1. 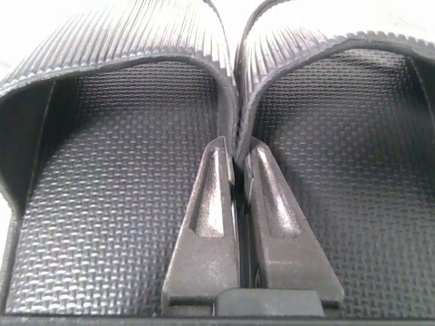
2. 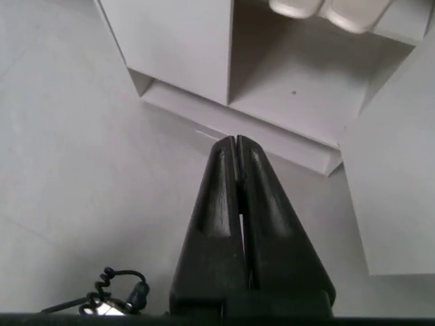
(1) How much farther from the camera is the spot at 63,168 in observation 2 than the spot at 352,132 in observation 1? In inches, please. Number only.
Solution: 22.4
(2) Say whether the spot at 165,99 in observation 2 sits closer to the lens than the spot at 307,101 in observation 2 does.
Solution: no
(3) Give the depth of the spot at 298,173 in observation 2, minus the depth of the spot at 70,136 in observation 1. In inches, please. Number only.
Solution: 20.9
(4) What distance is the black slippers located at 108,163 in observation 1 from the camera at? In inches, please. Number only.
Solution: 7.9
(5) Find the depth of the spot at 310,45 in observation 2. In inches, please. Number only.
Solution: 28.6
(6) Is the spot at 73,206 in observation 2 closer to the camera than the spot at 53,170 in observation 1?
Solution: no
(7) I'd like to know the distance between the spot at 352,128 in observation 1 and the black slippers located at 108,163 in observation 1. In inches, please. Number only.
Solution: 6.7
